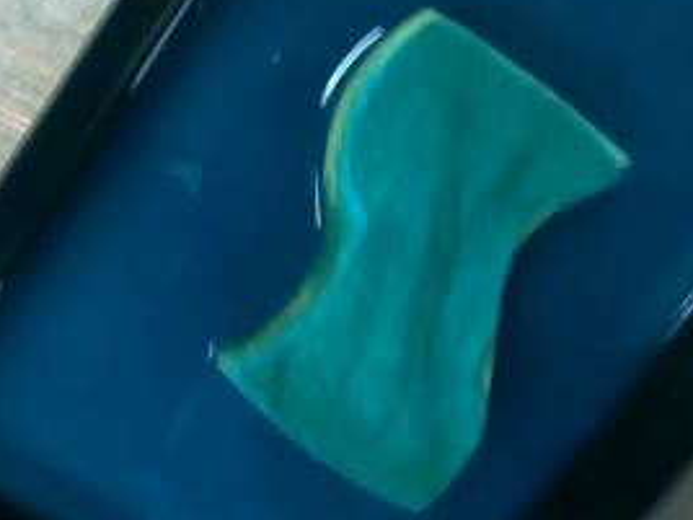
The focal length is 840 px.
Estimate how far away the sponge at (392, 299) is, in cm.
21.7
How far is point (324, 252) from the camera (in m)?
0.22
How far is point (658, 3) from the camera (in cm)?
23.2
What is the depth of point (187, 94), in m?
0.23
